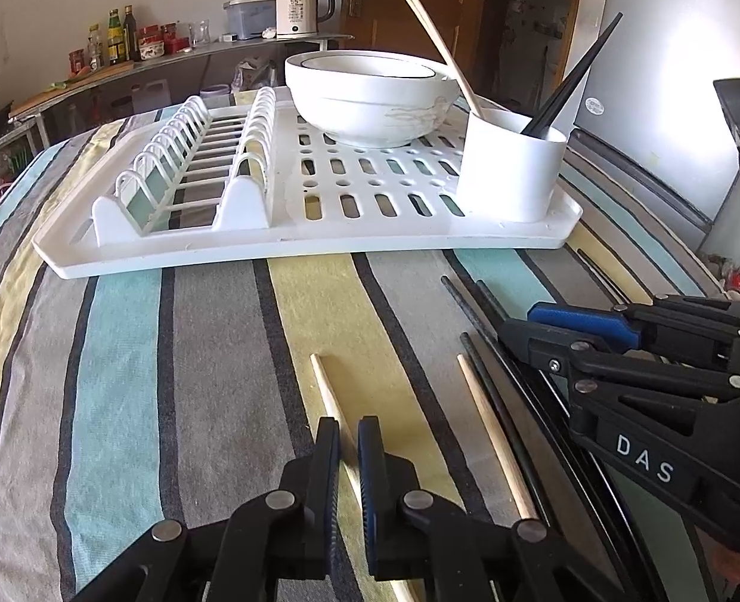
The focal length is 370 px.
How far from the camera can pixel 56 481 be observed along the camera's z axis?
0.302 feet

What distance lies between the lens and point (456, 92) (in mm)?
270

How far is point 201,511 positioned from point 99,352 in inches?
3.72

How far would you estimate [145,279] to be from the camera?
0.175m

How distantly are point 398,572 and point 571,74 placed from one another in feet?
1.013

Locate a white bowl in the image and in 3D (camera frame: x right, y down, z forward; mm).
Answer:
[367, 101], at (0, -147, 242)

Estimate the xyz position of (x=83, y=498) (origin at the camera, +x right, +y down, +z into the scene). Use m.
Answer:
(-0.108, 0.072, 0.091)

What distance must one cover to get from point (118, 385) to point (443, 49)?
0.271 meters

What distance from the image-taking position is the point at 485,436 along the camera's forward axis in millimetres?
133

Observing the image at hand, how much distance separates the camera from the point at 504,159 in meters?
0.202

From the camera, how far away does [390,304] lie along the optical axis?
177mm

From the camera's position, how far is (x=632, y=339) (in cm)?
12.3

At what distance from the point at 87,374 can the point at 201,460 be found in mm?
76

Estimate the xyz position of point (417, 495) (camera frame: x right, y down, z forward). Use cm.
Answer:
(1.2, 4.6, 7.8)

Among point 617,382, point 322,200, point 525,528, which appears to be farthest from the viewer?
point 322,200

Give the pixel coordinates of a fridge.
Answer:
[671,65]

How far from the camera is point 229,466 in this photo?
0.371 ft

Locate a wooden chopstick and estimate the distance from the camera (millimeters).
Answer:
(328,388), 140 millimeters

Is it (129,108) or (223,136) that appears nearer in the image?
(223,136)

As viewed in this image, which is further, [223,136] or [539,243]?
[223,136]
